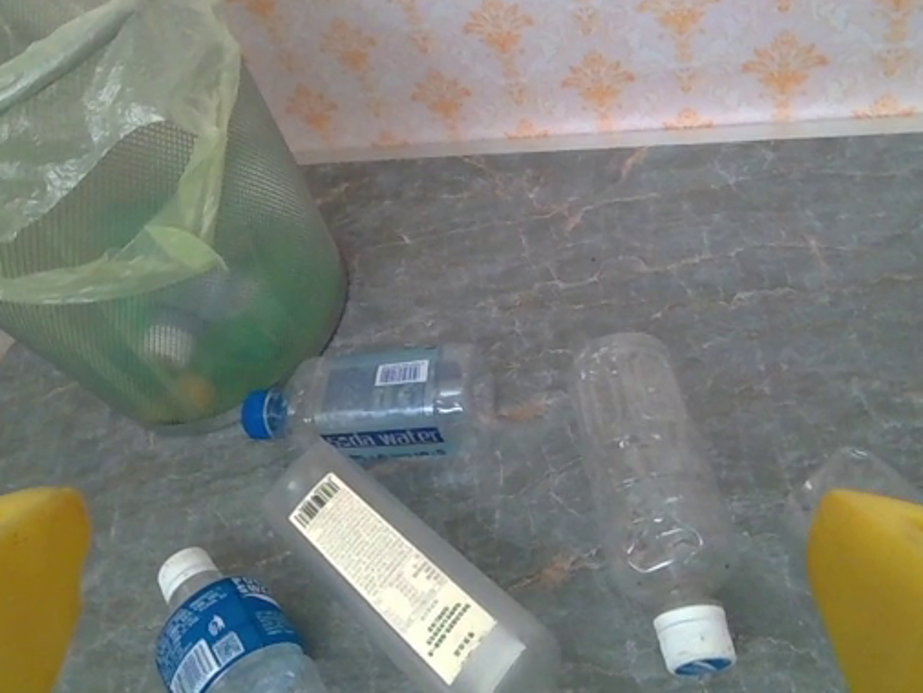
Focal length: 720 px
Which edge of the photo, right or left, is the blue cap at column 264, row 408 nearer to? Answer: left
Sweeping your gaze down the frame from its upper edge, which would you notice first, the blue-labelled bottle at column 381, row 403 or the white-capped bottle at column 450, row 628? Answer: the blue-labelled bottle
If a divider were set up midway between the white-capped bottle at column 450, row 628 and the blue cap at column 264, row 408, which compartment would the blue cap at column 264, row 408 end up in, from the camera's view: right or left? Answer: left
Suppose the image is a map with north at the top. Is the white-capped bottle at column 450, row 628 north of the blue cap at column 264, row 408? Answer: no
